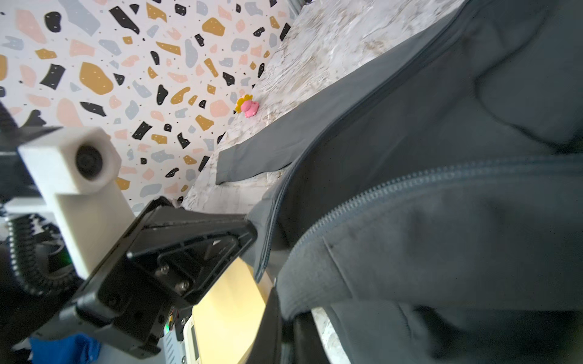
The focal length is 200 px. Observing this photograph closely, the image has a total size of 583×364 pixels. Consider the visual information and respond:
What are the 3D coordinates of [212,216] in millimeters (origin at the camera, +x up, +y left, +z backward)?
(-25, 55, -150)

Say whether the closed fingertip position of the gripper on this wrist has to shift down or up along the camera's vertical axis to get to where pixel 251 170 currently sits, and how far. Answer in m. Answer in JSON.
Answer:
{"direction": "up", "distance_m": 0.069}

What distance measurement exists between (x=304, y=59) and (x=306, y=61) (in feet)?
0.047

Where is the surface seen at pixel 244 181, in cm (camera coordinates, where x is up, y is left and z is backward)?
(-0.4, 9.1, -44.4)

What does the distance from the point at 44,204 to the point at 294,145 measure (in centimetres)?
31.3

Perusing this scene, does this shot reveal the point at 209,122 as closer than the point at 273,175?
No

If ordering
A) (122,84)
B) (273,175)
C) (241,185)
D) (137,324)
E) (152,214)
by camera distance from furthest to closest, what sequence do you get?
(122,84) → (241,185) → (273,175) → (152,214) → (137,324)

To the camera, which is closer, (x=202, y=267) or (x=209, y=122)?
(x=202, y=267)

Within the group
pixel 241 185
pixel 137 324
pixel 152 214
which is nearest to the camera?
pixel 137 324

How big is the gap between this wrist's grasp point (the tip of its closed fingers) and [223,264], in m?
0.076

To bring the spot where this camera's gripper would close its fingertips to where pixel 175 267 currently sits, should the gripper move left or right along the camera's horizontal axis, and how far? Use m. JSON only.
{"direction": "left", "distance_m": 0.080}

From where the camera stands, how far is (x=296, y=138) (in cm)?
38.5

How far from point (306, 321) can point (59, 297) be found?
0.200 meters

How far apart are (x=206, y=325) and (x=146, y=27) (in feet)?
2.102

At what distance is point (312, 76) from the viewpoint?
17.52 inches

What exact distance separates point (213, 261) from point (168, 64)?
0.597 m

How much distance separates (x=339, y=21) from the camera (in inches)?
18.41

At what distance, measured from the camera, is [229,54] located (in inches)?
24.77

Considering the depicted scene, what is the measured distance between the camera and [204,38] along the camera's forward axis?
583 millimetres

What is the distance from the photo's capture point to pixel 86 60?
0.476 metres

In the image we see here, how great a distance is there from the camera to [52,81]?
45.9cm

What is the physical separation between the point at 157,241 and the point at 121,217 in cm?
4.7

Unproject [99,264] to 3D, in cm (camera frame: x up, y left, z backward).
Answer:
(-5.2, 12.2, -13.4)

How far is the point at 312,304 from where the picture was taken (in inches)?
3.05

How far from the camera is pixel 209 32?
58.5cm

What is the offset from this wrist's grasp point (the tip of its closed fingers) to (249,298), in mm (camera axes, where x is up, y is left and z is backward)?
(-92, 47, -168)

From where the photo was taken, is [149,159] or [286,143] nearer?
[286,143]
